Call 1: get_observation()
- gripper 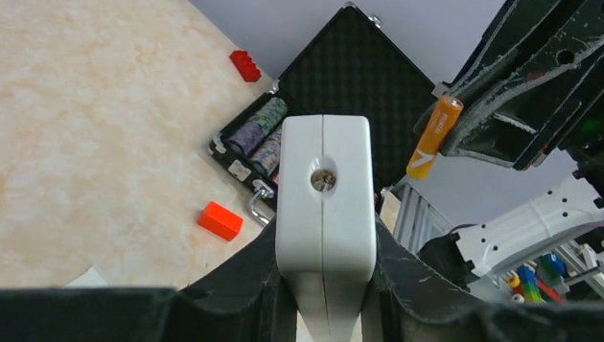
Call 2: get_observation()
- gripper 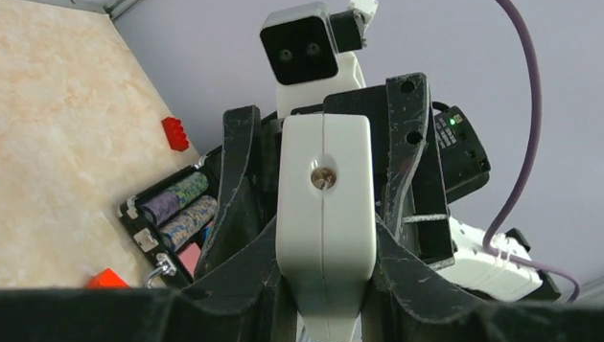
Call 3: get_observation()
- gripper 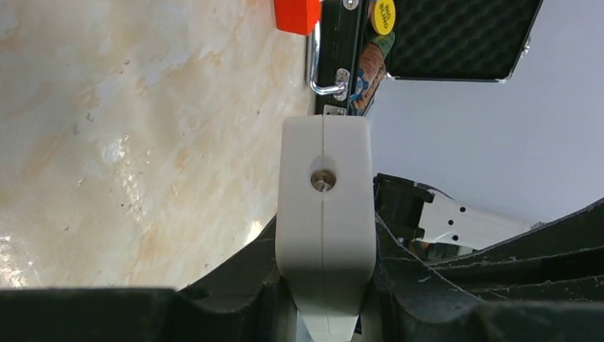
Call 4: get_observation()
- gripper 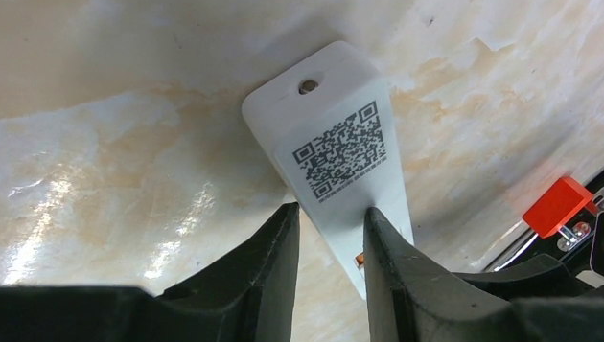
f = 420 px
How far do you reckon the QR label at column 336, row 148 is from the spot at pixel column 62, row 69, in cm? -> Approximately 6.4 centimetres
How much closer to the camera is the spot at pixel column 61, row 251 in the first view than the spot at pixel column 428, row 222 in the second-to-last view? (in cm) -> 8.2 centimetres
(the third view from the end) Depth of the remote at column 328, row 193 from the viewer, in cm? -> Approximately 9.0 centimetres
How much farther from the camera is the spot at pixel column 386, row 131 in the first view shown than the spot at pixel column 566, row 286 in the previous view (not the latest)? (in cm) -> 62.9 centimetres
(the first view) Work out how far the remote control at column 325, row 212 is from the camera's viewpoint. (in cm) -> Approximately 8.5 centimetres
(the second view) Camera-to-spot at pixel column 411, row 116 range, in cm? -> Approximately 20.6 centimetres
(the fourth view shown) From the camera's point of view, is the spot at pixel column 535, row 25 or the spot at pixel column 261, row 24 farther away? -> The spot at pixel column 535, row 25
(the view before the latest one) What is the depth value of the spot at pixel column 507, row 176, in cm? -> Approximately 82.9 centimetres
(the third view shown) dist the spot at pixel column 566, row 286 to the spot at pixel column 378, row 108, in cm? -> Approximately 72.0 centimetres
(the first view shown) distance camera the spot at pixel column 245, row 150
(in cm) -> Approximately 61.6 centimetres
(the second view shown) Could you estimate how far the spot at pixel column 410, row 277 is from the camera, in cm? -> Approximately 8.3 centimetres
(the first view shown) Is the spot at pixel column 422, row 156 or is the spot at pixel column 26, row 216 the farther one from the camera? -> The spot at pixel column 26, row 216
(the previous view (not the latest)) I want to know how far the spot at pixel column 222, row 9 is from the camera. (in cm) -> Approximately 23.1 centimetres
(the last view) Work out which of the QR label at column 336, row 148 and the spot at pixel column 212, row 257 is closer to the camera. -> The QR label at column 336, row 148
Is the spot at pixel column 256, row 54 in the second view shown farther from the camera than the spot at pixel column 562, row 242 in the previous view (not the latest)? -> Yes
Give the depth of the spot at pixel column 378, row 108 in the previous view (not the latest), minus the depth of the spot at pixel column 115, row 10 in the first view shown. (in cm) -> 16.4 centimetres
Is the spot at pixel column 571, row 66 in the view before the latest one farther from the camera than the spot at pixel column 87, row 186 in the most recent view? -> Yes
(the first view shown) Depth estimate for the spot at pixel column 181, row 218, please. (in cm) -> Approximately 53.2 centimetres
